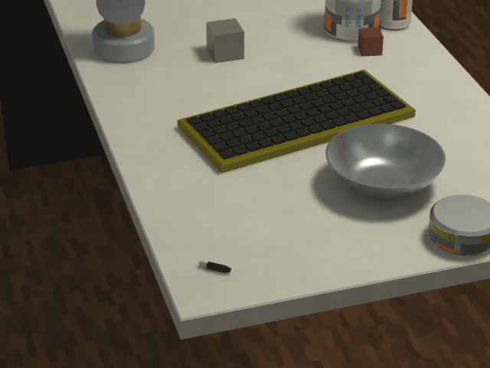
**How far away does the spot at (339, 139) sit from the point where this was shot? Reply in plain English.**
It's roughly 5.5 feet from the lens.

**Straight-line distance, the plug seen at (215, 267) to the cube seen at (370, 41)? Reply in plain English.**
I'd say 1.9 feet.

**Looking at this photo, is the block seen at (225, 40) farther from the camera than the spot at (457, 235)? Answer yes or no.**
yes

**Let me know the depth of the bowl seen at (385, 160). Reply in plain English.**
5.6 feet.

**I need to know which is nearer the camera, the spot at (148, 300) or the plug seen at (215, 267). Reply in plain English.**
The plug seen at (215, 267), by the look of it.

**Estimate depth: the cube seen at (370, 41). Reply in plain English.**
That's 6.4 feet.

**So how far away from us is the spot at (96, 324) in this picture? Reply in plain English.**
Depth: 9.5 feet.

